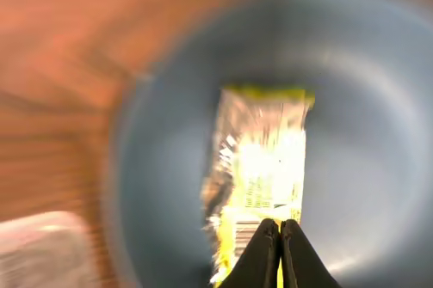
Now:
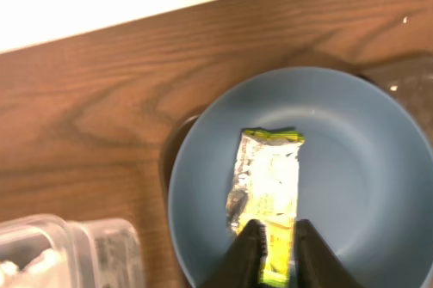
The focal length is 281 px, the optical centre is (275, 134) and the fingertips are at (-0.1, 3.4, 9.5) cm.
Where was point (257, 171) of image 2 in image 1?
[246, 145]
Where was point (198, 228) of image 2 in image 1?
[162, 226]
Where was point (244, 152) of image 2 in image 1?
[226, 117]
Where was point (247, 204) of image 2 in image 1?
[232, 193]
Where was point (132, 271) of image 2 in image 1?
[75, 284]
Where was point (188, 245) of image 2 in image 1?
[145, 249]
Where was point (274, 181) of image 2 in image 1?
[270, 159]
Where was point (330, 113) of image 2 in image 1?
[354, 58]
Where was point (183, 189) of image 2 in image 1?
[140, 175]
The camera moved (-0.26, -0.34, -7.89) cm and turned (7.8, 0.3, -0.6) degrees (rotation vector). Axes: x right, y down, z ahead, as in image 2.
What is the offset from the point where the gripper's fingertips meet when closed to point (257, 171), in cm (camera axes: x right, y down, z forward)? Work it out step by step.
In image 1: (246, 145)
Lens distortion: small
Corrected for the turn = (246, 145) rotated by (-7.8, -0.3, 0.6) degrees = (244, 183)
Shift in x = 244 − 257 = -13 px
Pixels from centre = 244 − 275 = -31 px
Depth = (focal length × move right − pixels from centre × move ahead) / shift = (281 × (-0.26) − (-31) × (-7.89)) / (-13) = (-73.06 − 244.59) / (-13) = -317.65 / (-13) = 24.4 cm
Right of the camera = (x − centre x) × depth / focal length = (257 − 275) × 24.4 / 281 = -1.6 cm
Down from the camera = (y − centre y) × depth / focal length = (171 − 134) × 24.4 / 281 = 3.2 cm
From the fingertips = (right, down, depth) − fingertips = (-1.6, 3.2, 24.4) − (-0.1, 3.4, 9.5) = (-1.5, -0.2, 14.9) cm
If I closed now, would that point be between the fingertips? no
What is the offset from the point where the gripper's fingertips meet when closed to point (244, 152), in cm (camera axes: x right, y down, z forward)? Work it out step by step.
In image 1: (226, 117)
Lens distortion: small
Corrected for the turn = (226, 117) rotated by (-7.8, -0.3, 0.6) degrees = (224, 155)
Shift in x = 224 − 244 = -20 px
Pixels from centre = 224 − 275 = -51 px
Depth = (focal length × move right − pixels from centre × move ahead) / shift = (281 × (-0.26) − (-51) × (-7.89)) / (-20) = (-73.06 − 402.39) / (-20) = -475.45 / (-20) = 23.8 cm
Right of the camera = (x − centre x) × depth / focal length = (244 − 275) × 23.8 / 281 = -2.6 cm
Down from the camera = (y − centre y) × depth / focal length = (152 − 134) × 23.8 / 281 = 1.5 cm
From the fingertips = (right, down, depth) − fingertips = (-2.6, 1.5, 23.8) − (-0.1, 3.4, 9.5) = (-2.5, -1.9, 14.3) cm
If I closed now, would that point be between the fingertips? no
